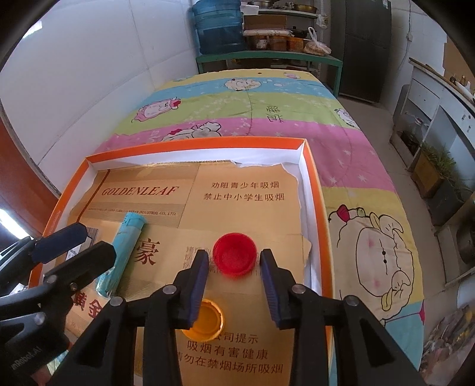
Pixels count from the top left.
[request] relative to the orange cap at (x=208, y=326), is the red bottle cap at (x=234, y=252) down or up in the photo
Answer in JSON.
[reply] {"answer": "up"}
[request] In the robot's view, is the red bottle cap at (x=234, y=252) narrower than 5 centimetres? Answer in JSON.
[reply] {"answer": true}
